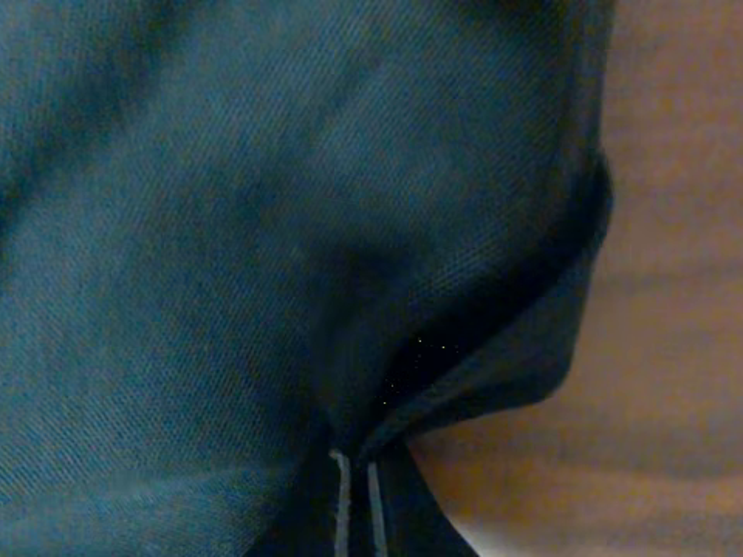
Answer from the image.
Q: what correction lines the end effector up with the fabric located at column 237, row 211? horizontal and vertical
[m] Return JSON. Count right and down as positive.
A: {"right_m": -0.027, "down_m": -0.037}
